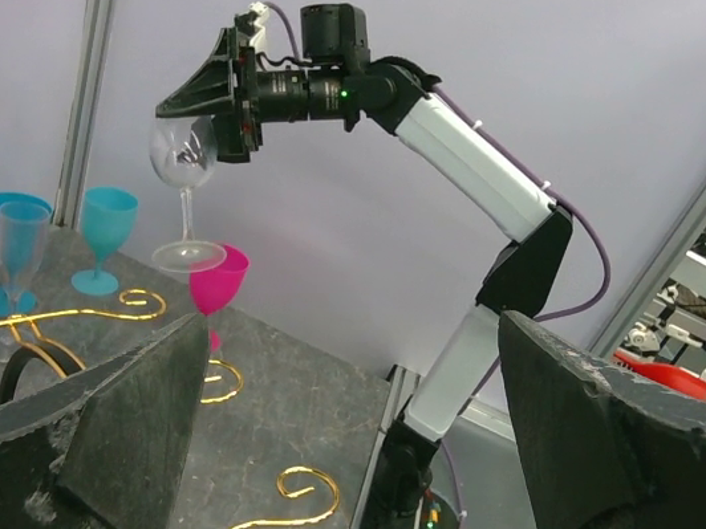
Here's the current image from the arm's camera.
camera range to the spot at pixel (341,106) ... 56.7cm
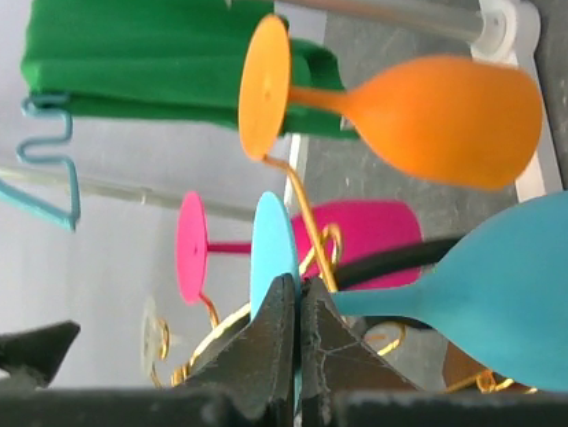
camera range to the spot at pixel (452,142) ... 31.1cm
